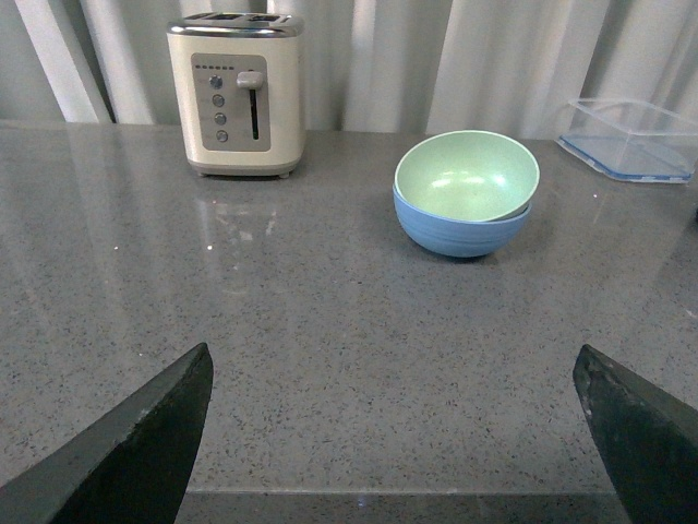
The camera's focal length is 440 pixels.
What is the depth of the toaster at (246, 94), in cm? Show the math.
True span ~ 14.5 cm
Opposite edges: (177, 96), (301, 93)
Span in the image = sqrt((301 - 177)**2 + (96 - 93)**2) = 124 px
Depth = focal length * true span / span in the image = 440 * 14.5 / 124 = 51.5 cm
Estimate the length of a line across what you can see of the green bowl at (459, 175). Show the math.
True span ~ 13.2 cm
Opposite edges: (395, 176), (539, 176)
Span in the image = 539 - 395 = 144 px
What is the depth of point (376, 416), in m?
0.267
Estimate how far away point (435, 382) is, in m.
0.292
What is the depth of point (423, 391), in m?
0.285
